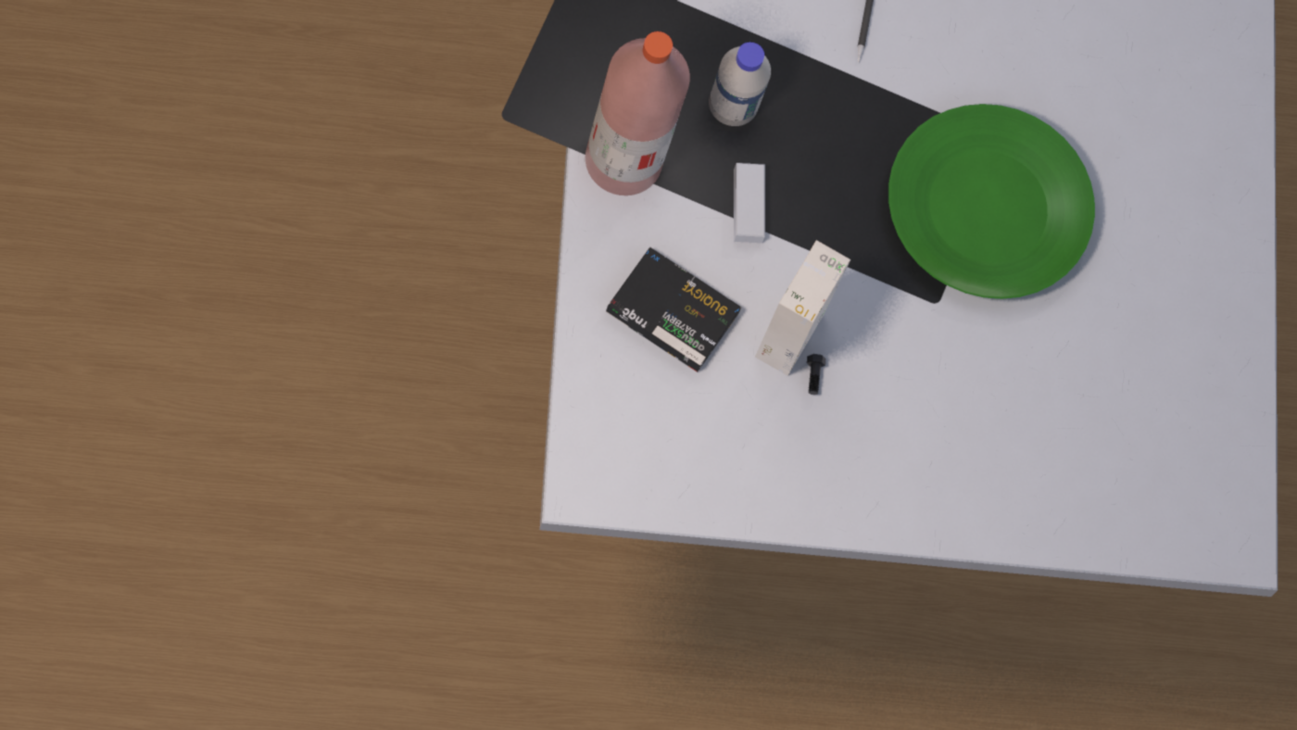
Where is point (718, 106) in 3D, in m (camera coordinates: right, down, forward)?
(0.079, -0.293, 4.058)

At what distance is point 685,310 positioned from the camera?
3.98m

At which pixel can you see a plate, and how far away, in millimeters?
(991, 201), 4088 millimeters

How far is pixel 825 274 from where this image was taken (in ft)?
12.63

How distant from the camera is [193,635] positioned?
15.506 feet

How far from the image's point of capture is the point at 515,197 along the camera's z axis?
16.385ft

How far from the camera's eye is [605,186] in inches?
158.60

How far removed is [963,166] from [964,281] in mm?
147

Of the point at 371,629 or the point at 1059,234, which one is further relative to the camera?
the point at 371,629

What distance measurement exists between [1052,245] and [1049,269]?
0.03 metres

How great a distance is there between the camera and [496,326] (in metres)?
4.93

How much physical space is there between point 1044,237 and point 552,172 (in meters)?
1.11

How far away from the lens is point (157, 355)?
15.915 ft

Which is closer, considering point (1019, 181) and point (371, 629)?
point (1019, 181)

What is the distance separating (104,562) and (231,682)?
0.23 meters

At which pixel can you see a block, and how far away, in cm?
(749, 203), 403.1 cm

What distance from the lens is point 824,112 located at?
410.4 centimetres

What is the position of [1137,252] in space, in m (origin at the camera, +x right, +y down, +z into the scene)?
(0.559, -0.129, 4.094)
